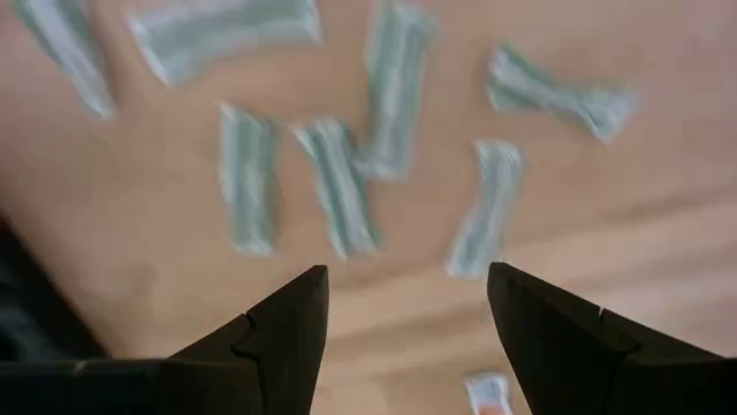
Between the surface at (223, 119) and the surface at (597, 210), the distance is 22.9 cm.
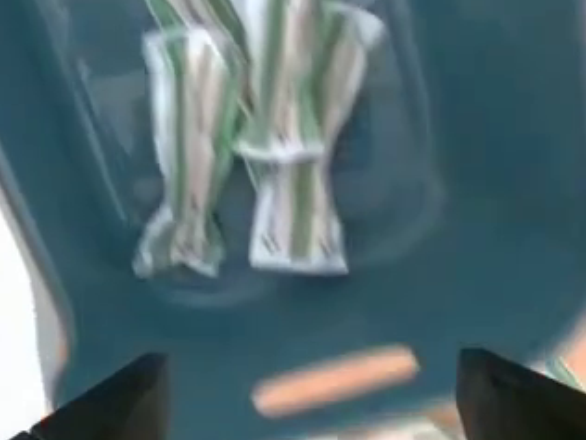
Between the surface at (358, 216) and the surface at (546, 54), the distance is 8.3 cm.
